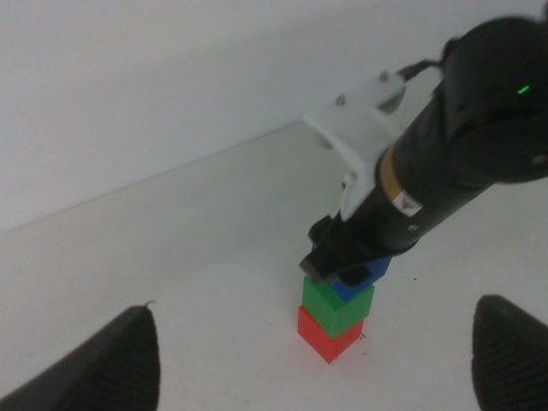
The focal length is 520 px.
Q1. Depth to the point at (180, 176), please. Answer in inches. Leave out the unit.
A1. 29.8

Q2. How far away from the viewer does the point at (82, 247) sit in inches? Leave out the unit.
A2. 26.5

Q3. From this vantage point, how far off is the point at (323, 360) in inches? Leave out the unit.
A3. 21.4

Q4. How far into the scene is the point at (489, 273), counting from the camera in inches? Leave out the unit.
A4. 23.9

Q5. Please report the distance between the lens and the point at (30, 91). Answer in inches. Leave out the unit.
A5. 23.3

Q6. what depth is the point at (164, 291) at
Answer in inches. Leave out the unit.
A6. 24.4

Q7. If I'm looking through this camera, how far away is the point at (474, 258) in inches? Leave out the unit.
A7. 24.5

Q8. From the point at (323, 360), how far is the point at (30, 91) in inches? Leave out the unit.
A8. 17.2

